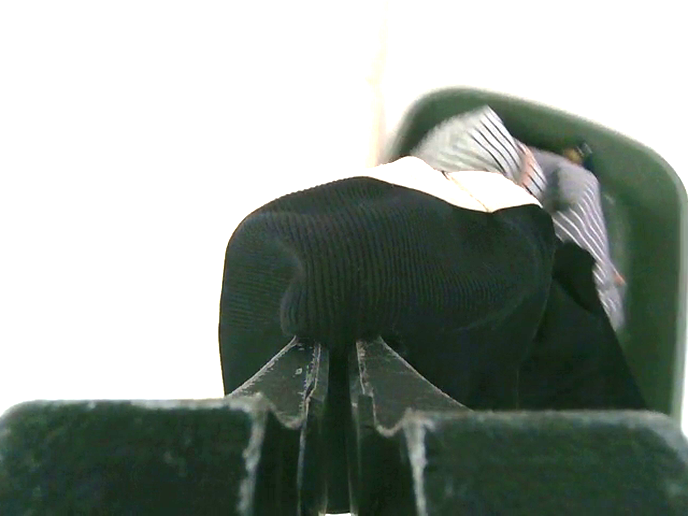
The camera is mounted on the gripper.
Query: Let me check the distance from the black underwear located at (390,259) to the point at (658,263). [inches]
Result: 13.0
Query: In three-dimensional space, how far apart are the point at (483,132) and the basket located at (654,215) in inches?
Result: 7.0
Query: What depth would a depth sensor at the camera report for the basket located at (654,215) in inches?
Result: 15.1
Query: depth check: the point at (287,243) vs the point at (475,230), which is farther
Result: point at (475,230)
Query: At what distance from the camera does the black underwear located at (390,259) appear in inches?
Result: 4.8
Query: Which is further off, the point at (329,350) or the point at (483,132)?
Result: point at (483,132)
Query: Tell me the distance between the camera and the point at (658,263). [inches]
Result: 14.1
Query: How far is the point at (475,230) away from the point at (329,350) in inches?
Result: 2.9
